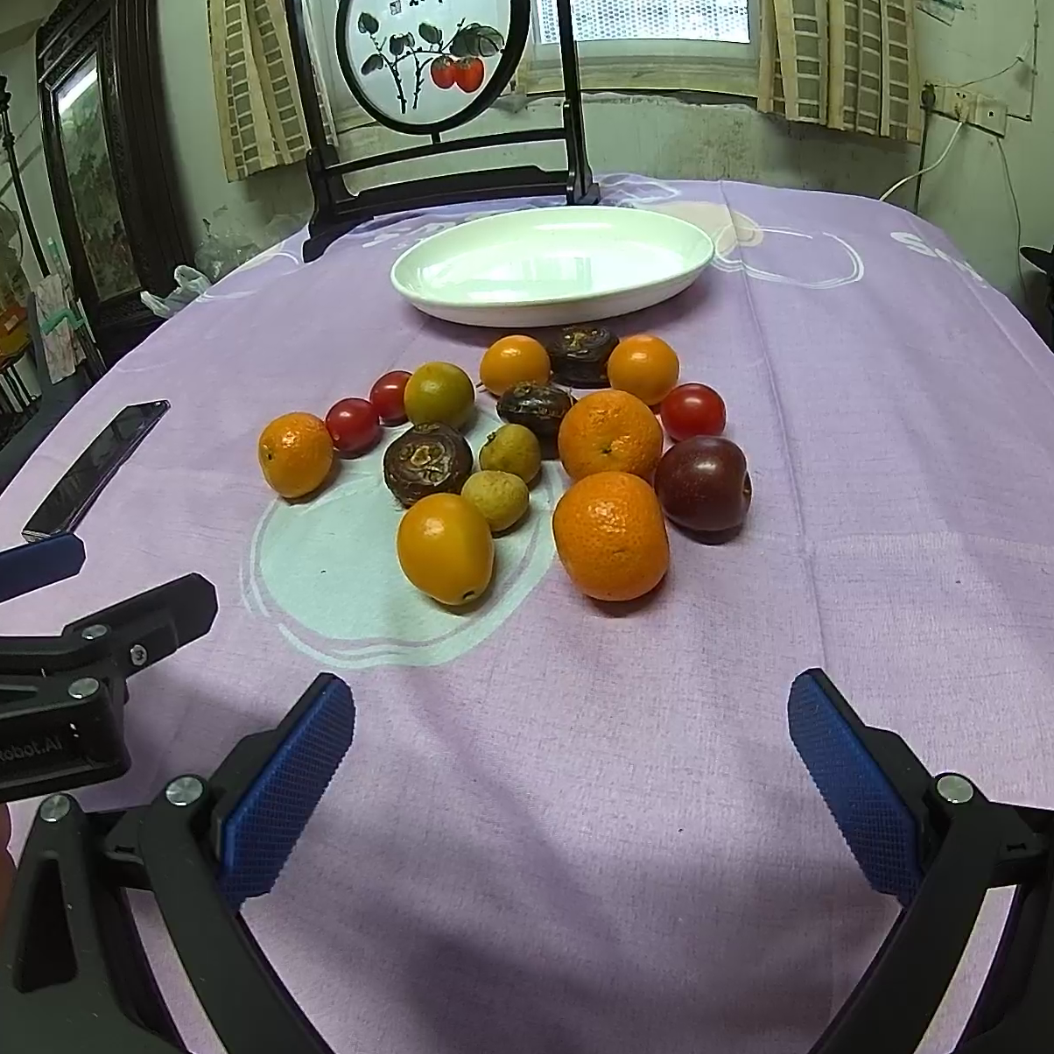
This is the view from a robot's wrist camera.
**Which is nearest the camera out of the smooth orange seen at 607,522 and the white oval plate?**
The smooth orange.

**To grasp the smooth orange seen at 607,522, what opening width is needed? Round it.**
4 cm.

